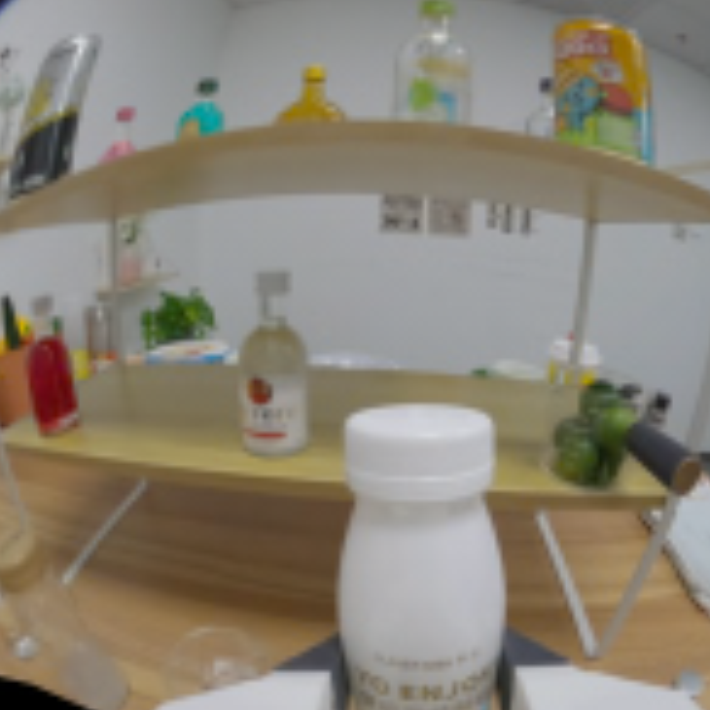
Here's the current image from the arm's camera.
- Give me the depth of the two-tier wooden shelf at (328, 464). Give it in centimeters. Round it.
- 22 centimeters
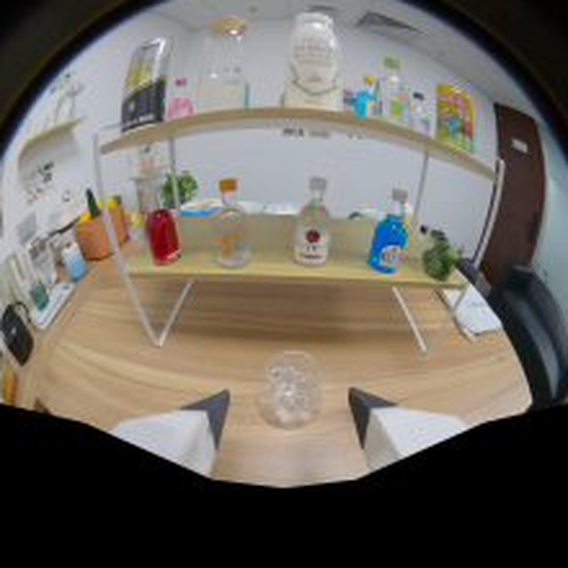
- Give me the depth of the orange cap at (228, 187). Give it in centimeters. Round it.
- 20 centimeters
